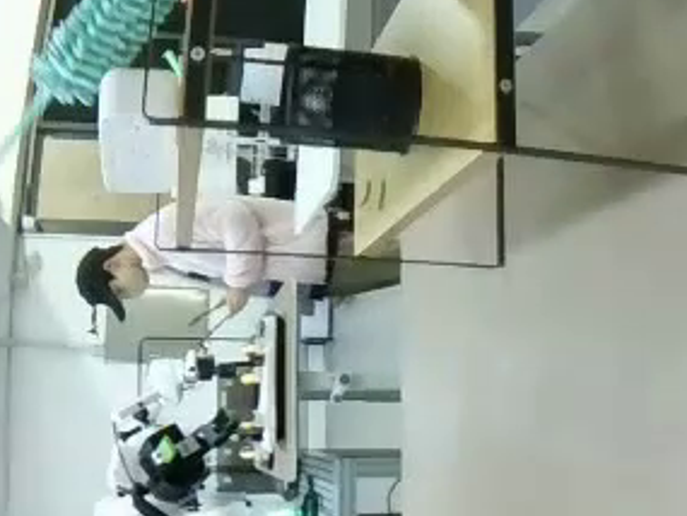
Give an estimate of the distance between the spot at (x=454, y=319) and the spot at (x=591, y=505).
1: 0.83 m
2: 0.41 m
2
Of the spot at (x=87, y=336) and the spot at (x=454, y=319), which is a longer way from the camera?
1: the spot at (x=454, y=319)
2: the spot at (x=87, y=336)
2
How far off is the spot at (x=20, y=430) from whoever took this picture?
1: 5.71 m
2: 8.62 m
1
